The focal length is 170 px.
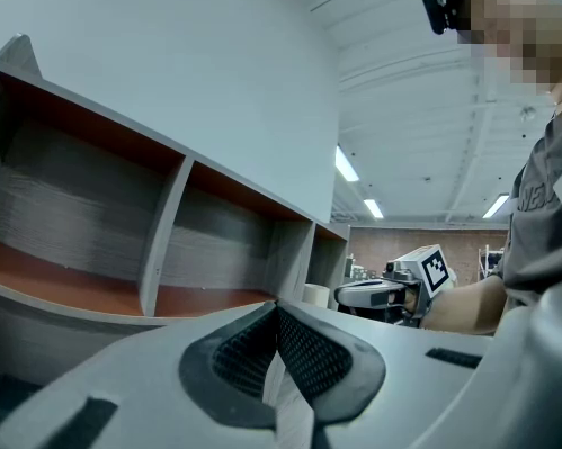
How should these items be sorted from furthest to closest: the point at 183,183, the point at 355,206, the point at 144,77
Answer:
1. the point at 355,206
2. the point at 144,77
3. the point at 183,183

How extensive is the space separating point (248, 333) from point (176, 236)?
28.7 cm

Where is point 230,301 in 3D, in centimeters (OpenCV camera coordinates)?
(-10.0, 15.5, 31.8)

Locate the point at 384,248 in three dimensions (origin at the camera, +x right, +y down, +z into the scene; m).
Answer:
(2.978, 0.694, 4.525)

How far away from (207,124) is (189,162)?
0.21 m

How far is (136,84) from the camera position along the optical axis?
204 millimetres

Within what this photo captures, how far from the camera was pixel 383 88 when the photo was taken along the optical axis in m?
1.31

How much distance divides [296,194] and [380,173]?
2.94 m

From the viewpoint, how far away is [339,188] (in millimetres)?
3738

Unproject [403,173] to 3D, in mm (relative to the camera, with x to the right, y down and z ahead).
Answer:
(2182, -870, 2608)

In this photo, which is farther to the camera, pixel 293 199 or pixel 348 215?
pixel 348 215

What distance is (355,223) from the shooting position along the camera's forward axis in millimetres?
4914

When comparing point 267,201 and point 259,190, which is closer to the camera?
point 259,190

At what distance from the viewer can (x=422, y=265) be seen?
0.735ft

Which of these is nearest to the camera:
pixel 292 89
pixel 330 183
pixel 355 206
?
pixel 292 89

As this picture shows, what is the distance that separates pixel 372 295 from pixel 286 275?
0.760 feet

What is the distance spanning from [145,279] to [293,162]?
536 millimetres

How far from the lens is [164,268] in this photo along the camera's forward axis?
0.920 ft

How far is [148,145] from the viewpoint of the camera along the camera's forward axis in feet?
0.56

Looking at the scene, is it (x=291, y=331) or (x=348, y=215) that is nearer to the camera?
(x=291, y=331)

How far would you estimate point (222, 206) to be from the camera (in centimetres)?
36.9

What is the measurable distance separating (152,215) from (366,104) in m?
2.22

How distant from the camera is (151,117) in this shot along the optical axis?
0.792 feet
